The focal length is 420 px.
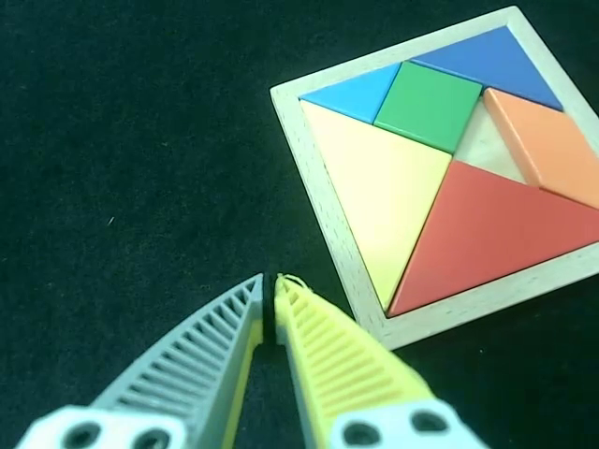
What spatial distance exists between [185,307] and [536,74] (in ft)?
0.59

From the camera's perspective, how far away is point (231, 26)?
0.21 m

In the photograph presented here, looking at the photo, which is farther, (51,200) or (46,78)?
(46,78)

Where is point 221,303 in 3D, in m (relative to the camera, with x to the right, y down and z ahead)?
(-0.019, 0.024, 0.118)

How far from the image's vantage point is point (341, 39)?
0.673 feet

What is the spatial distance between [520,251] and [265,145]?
11.1cm

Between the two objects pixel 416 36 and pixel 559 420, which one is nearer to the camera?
pixel 559 420

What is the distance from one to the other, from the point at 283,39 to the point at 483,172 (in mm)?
112

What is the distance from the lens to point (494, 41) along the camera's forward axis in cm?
19.8

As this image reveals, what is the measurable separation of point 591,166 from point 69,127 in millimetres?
227

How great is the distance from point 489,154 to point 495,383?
90 millimetres

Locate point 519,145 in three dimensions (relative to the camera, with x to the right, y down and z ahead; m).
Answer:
(0.096, -0.031, 0.178)

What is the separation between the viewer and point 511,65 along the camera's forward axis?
0.19 m

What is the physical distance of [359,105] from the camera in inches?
7.55

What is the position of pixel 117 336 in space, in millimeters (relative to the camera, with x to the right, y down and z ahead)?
(-66, 45, 164)

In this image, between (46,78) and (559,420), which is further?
(46,78)

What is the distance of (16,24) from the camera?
22.6 centimetres

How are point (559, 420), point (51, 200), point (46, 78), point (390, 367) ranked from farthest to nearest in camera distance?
point (46, 78)
point (51, 200)
point (559, 420)
point (390, 367)

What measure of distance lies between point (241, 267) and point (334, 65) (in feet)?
0.34

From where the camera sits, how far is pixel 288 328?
0.375ft

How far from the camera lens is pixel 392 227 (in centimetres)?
17.0

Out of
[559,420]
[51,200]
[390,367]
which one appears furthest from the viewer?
[51,200]

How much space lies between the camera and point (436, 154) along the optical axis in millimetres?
180
